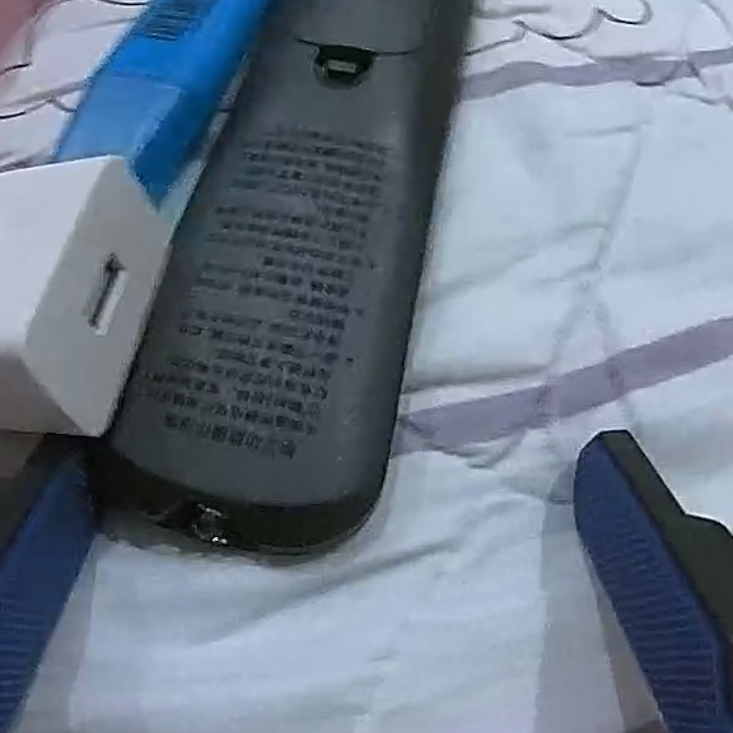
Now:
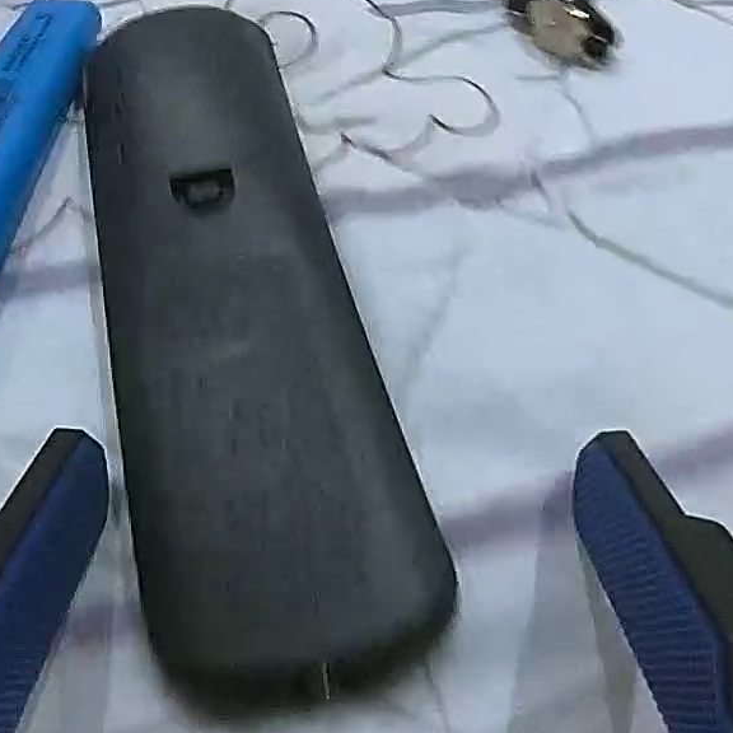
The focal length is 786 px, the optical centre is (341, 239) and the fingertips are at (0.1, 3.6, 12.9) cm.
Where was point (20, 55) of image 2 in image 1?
out of view
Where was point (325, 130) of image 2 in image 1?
[499, 16]
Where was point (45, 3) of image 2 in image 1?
out of view
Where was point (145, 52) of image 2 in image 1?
out of view
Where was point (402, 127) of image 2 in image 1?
[571, 17]
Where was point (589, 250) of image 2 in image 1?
out of view
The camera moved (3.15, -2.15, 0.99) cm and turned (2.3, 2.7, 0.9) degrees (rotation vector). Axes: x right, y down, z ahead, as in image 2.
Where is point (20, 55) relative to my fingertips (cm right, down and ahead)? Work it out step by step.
Same point in image 1: out of view, so can't triangulate
Estimated depth ≈ 16.4 cm
Right of the camera ≈ -7.3 cm
Down from the camera ≈ -4.2 cm
Offset = (right, down, depth) − fingertips = (-7.3, -4.2, 16.4) − (0.1, 3.6, 12.9) = (-7.4, -7.8, 3.5) cm
Between the fingers? no
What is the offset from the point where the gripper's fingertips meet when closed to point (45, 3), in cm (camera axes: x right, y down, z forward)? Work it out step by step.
Same point in image 1: out of view, so can't triangulate
Estimated depth ≈ 18.0 cm
Right of the camera ≈ -7.4 cm
Down from the camera ≈ -5.9 cm
Offset = (right, down, depth) − fingertips = (-7.4, -5.9, 18.0) − (0.1, 3.6, 12.9) = (-7.5, -9.5, 5.1) cm
Between the fingers? no
